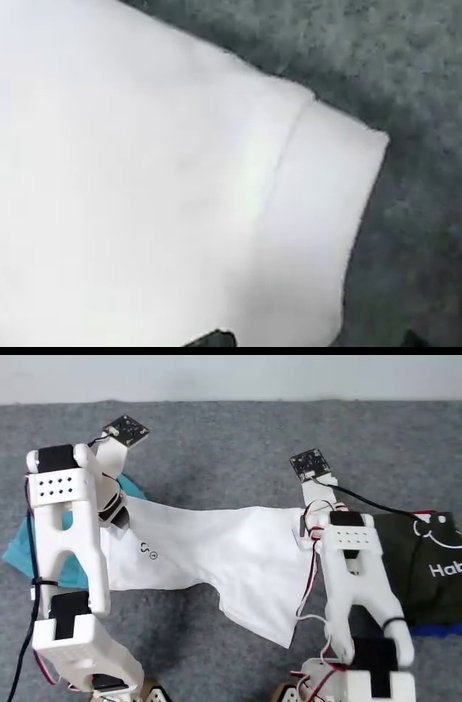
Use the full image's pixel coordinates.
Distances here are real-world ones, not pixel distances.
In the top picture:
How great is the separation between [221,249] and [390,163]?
5.0 cm

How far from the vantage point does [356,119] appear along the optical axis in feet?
0.57

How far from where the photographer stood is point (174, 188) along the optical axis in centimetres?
16.8

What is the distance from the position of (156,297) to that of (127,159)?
3.5 cm

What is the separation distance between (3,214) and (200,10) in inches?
2.73

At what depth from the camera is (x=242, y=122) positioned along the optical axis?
16.8 centimetres

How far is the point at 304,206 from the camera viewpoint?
6.55 inches

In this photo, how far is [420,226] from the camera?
17.3 centimetres

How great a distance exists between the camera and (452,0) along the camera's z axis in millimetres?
177

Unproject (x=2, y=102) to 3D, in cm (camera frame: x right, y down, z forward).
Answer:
(-5.4, -1.6, 16.6)

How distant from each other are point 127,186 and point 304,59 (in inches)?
2.16

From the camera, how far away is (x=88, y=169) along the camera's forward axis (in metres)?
0.17

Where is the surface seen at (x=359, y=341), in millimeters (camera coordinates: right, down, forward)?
(34, 44, 170)

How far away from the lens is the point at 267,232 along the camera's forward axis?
6.57 inches

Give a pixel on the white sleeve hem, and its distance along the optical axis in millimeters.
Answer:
[316,184], 166 millimeters
